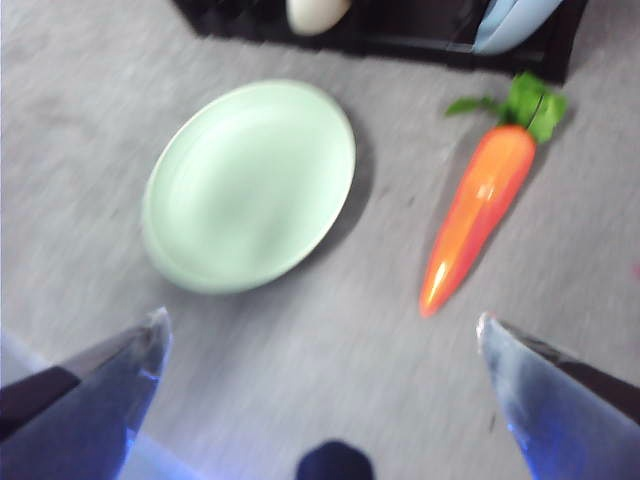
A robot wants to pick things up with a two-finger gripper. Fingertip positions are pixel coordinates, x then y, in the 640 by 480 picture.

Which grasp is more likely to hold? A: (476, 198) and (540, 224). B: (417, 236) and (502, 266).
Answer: B

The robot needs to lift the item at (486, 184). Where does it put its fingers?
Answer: [[435, 212], [507, 241]]

